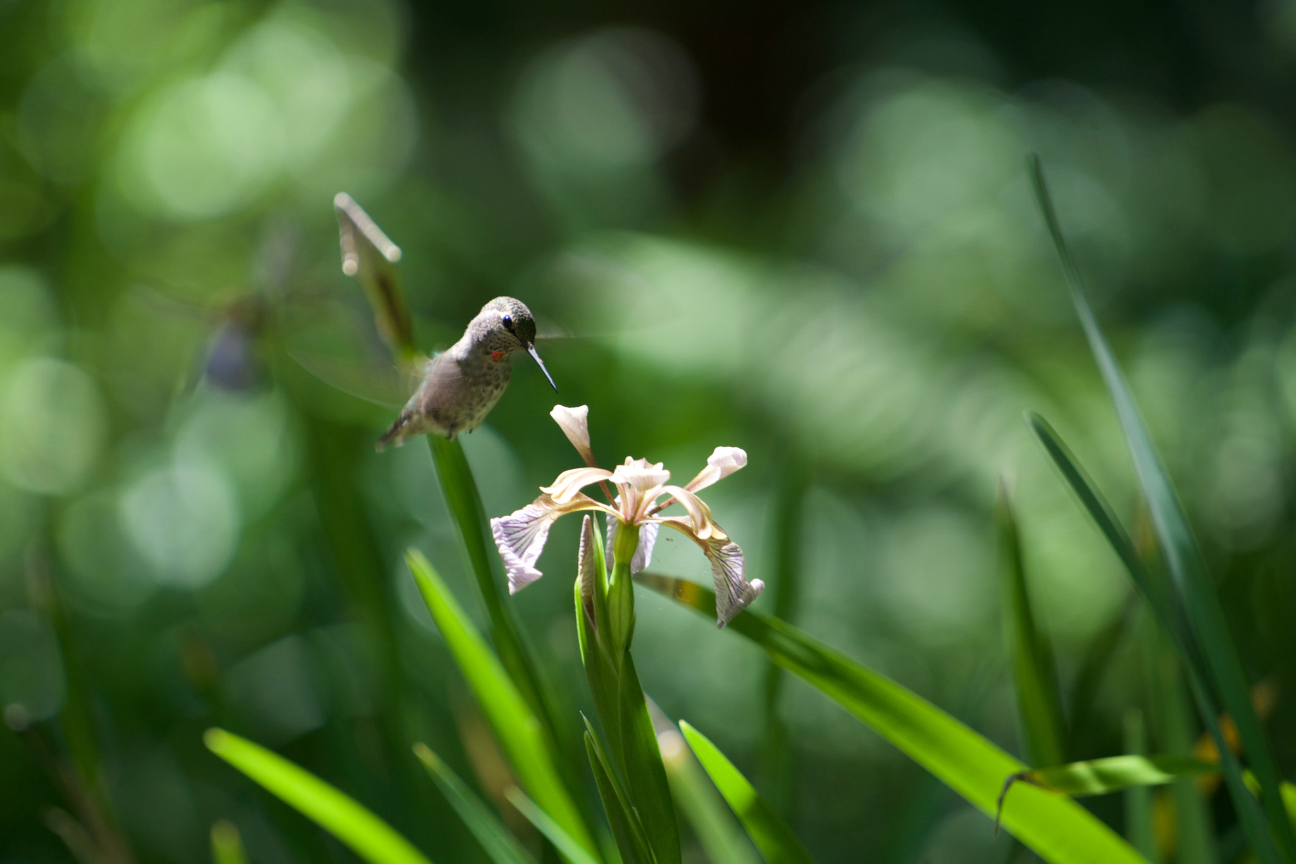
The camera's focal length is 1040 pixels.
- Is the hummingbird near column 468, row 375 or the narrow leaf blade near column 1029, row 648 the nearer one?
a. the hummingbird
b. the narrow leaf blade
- a
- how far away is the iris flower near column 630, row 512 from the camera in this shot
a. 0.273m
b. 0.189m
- a
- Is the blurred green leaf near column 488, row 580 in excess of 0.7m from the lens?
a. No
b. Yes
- a
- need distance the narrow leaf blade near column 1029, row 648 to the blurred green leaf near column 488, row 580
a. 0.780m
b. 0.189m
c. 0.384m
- b
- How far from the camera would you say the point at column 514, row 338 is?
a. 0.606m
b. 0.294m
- b
